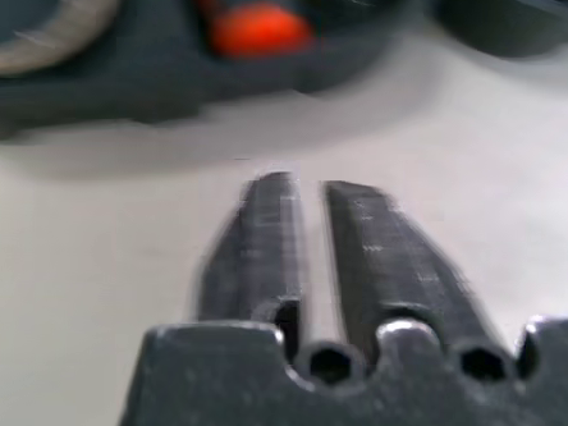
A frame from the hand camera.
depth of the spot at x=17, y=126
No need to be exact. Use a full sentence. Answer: The z-distance from the camera to the spot at x=17, y=126 is 0.12 meters.
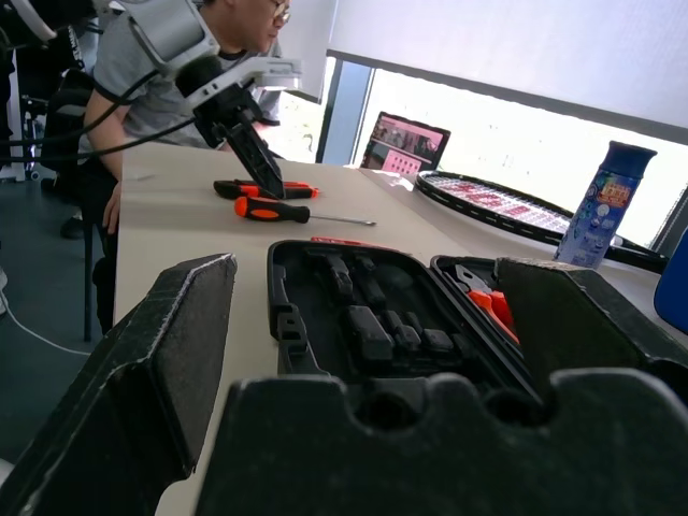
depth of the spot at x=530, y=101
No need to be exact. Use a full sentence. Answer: The z-distance from the camera to the spot at x=530, y=101 is 0.85 meters.
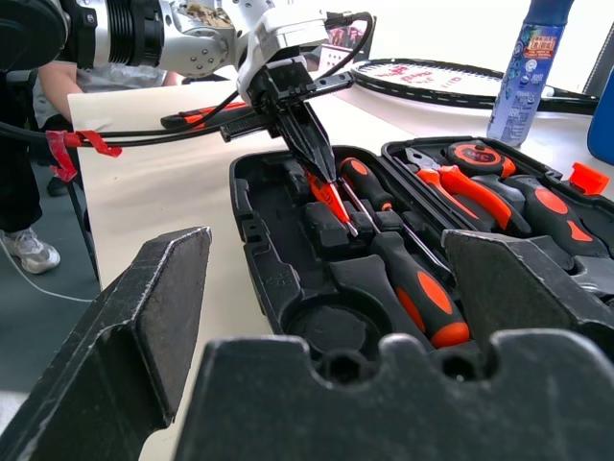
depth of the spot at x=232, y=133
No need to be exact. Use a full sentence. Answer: The z-distance from the camera to the spot at x=232, y=133 is 0.32 meters.
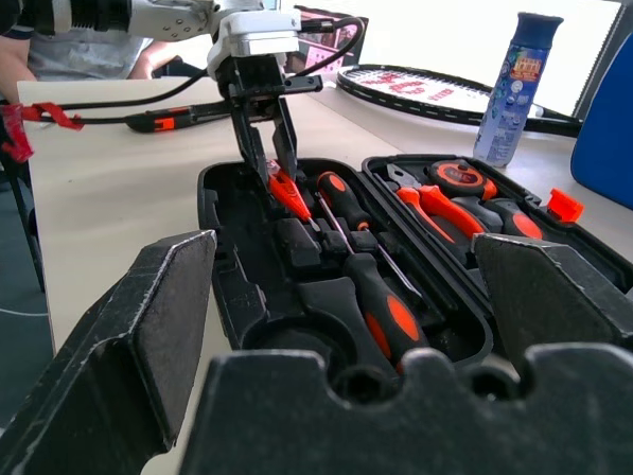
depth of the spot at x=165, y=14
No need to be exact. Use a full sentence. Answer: The z-distance from the camera to the spot at x=165, y=14 is 0.32 meters.
